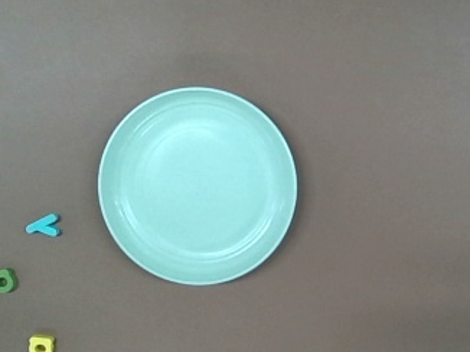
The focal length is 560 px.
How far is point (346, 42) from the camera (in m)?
0.561
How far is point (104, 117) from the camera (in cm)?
57.3
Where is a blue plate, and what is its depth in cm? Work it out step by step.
Location: (196, 168)
Opposite edges: (98, 186), (296, 186)
Span in the image = 296 - 98 = 198 px
Physical span ≈ 19.8 cm
Distance from the camera = focal length * physical span / span in the image = 560 * 19.8 / 198 = 56.0 cm
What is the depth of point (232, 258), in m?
0.576
